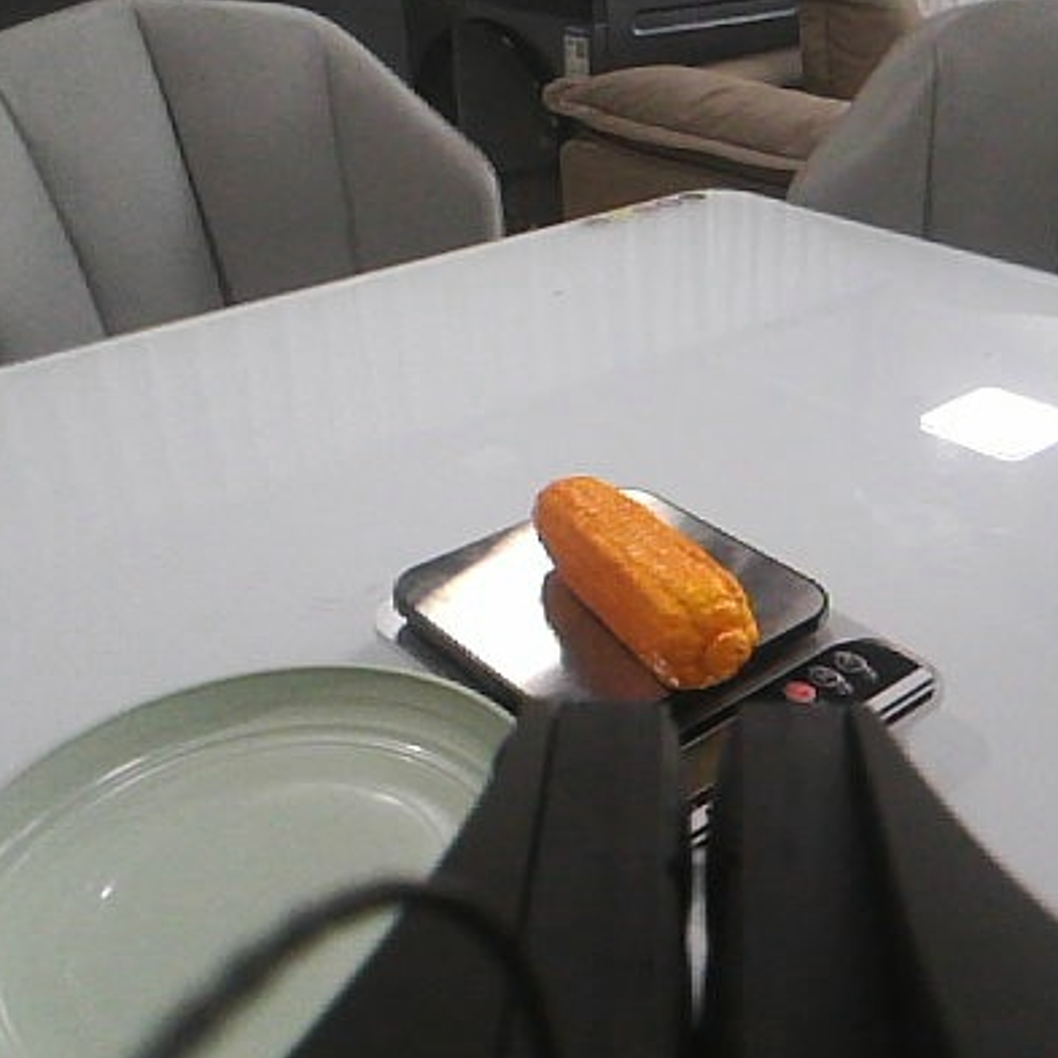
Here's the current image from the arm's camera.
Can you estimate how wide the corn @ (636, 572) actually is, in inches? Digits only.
2
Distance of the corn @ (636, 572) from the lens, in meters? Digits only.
0.49
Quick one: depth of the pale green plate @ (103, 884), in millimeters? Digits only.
437
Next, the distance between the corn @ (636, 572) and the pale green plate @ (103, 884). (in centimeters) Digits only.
21
